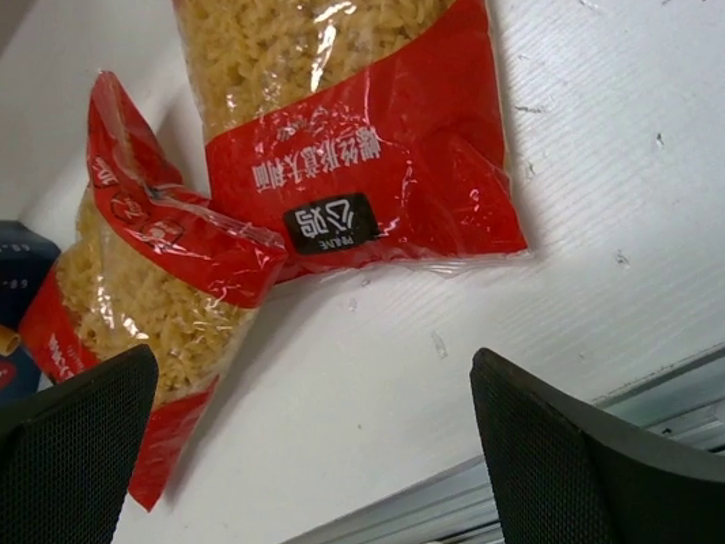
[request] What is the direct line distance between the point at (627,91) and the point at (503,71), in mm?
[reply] 53 millimetres
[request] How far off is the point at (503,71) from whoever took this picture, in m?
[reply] 0.25 metres
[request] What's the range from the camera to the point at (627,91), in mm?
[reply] 228 millimetres
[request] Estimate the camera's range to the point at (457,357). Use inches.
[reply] 11 inches
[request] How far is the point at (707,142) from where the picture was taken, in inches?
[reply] 9 inches
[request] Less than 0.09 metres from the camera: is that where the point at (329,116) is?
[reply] No
